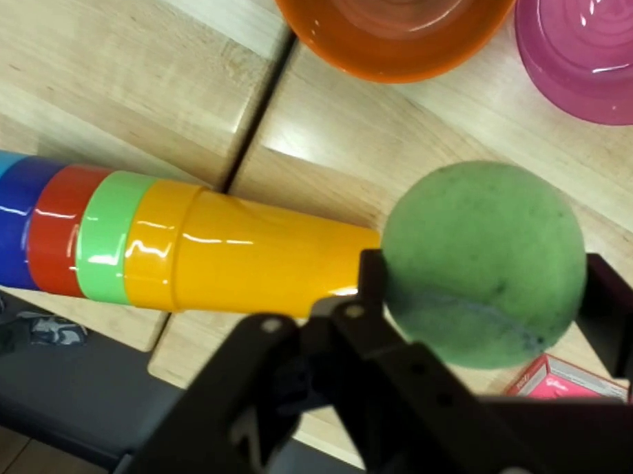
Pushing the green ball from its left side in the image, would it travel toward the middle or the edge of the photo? the edge
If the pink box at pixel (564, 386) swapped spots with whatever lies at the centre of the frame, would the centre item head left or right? right
